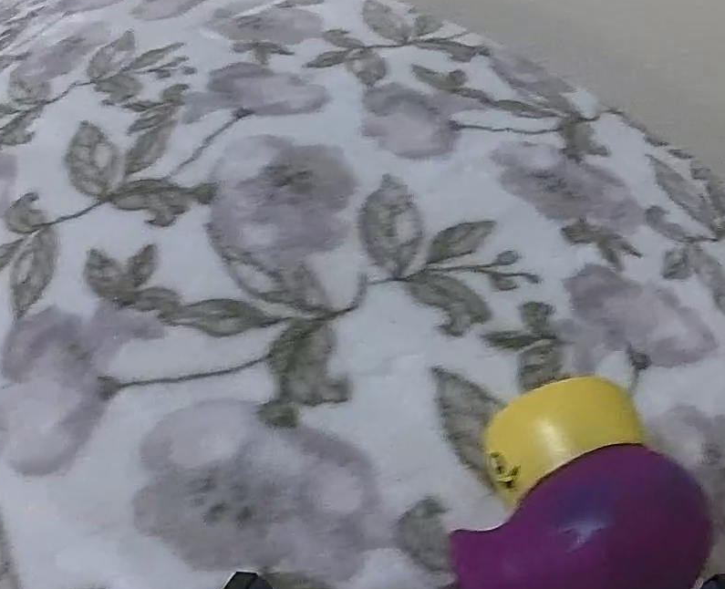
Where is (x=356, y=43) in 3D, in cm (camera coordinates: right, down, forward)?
(-1.0, -14.9, 31.0)

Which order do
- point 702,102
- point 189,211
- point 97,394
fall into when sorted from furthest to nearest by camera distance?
point 702,102
point 189,211
point 97,394

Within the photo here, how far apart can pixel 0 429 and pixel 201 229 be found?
0.10m

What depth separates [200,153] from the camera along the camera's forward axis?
0.24 metres

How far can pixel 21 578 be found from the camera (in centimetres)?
13.0

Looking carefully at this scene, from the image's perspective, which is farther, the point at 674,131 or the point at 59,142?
the point at 674,131

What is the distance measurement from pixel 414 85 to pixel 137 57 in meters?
0.16

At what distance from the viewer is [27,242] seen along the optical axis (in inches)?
8.00

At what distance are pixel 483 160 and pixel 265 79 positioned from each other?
0.394 feet

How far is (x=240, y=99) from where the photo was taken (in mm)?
264

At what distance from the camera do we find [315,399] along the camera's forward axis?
0.17 meters

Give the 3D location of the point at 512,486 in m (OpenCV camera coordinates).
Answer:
(0.039, 0.051, 0.138)

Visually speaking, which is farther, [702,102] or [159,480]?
[702,102]

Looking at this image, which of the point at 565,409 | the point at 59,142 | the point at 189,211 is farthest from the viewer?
the point at 59,142

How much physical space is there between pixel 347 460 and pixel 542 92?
0.24 m

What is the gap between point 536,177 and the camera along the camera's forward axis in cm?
25.3

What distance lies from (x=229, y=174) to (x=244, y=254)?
4.6 cm

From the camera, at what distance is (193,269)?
0.20m

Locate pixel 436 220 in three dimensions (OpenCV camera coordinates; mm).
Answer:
(29, -31, 226)

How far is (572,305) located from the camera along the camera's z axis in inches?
8.20

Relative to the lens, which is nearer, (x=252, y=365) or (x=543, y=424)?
(x=543, y=424)

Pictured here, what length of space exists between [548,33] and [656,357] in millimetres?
253

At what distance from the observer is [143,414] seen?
6.51 inches
